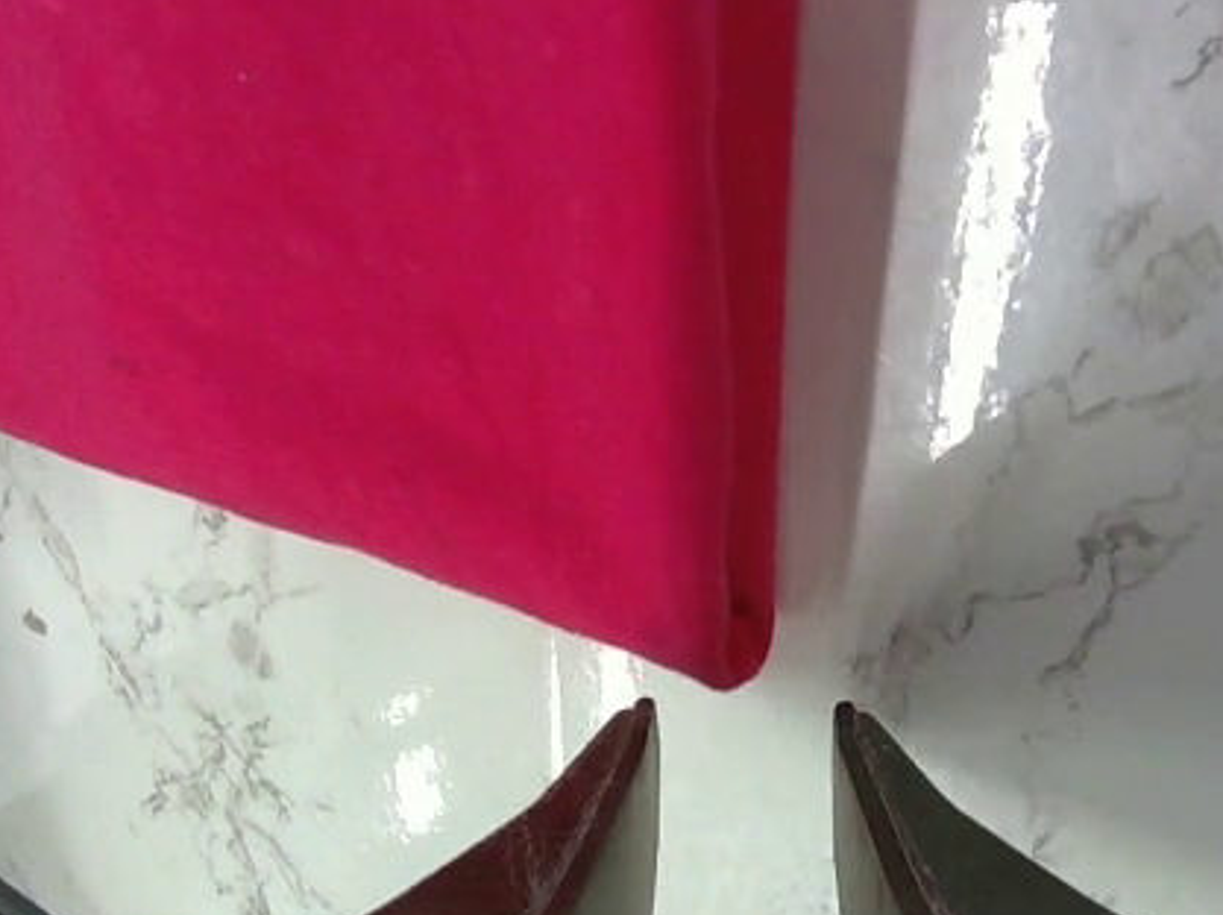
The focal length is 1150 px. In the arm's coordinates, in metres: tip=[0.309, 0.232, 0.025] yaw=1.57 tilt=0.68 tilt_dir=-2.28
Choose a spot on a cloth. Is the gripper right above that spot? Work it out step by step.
Cloth: at (347, 212)
Going straight down, the gripper lands at: (797, 693)
Gap right in the image ≈ -0.049 m
Gap up in the image ≈ 0.064 m
Image right, in the arm's axes = (cos(yaw), sin(yaw)) = (cos(1.57), sin(1.57)) = (0.001, 1.000)
Image up, in the arm's axes = (-sin(yaw), cos(yaw)) = (-1.000, 0.001)
Move = gap right · image right + gap up · image up = -0.049 · (0.001, 1.000) + 0.064 · (-1.000, 0.001) = (-0.064, -0.049) m
New position = tip + move = (0.309, 0.232) + (-0.064, -0.049) = (0.245, 0.183) m
Distance to move = √((-0.064)² + (-0.049)²) = 0.081 m
Lined up (within 0.02 m)? 0.081 ≥ 0.02, so no
